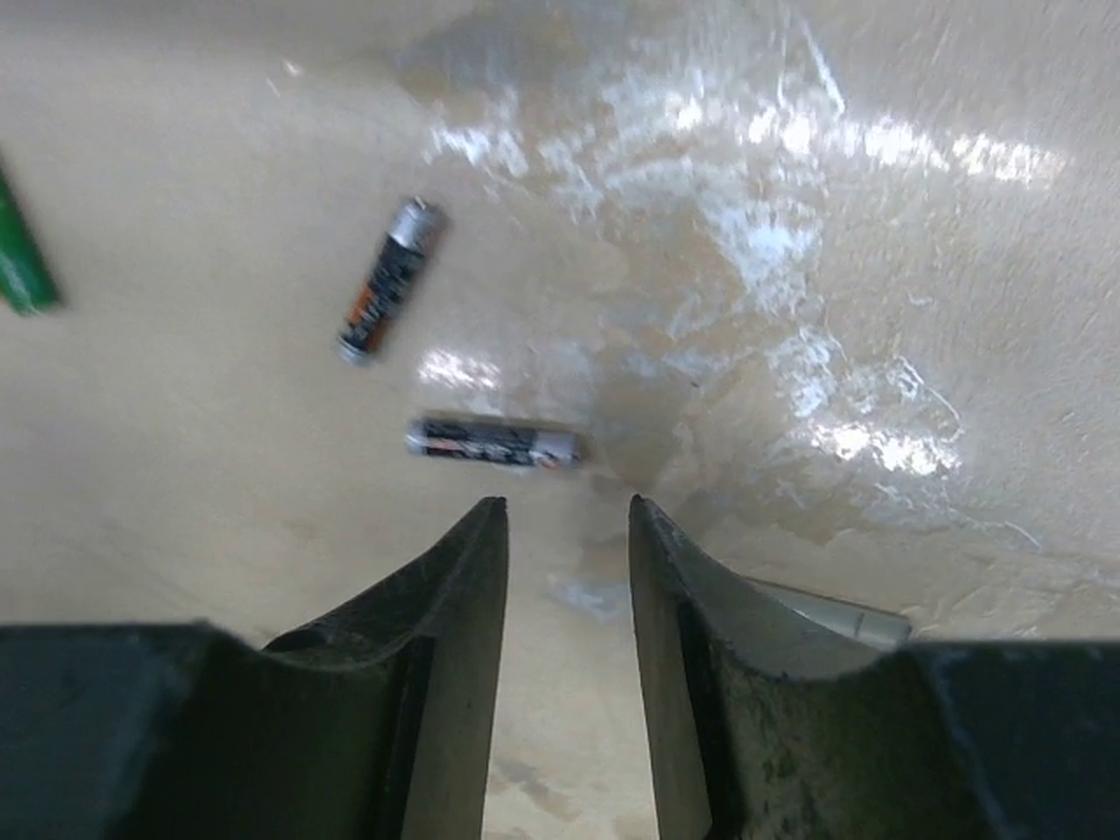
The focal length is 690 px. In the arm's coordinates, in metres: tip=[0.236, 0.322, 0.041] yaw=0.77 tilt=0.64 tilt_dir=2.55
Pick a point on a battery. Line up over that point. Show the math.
Battery: at (413, 228)
Where the gripper would land: (587, 469)
Offset right in the picture ≈ -0.038 m
Offset up in the picture ≈ 0.060 m
Picture right, in the arm's axes = (cos(yaw), sin(yaw)) = (cos(0.77), sin(0.77)) = (0.718, 0.696)
Picture up, in the arm's axes = (-sin(yaw), cos(yaw)) = (-0.696, 0.718)
Move = offset right · picture right + offset up · picture up = -0.038 · (0.718, 0.696) + 0.060 · (-0.696, 0.718) = (-0.069, 0.017) m
New position = tip + move = (0.236, 0.322) + (-0.069, 0.017) = (0.167, 0.339) m
Length of the move = √((-0.069)² + 0.017²) = 0.071 m
Lined up to begin with (within 0.02 m)? 0.071 ≥ 0.02, so no
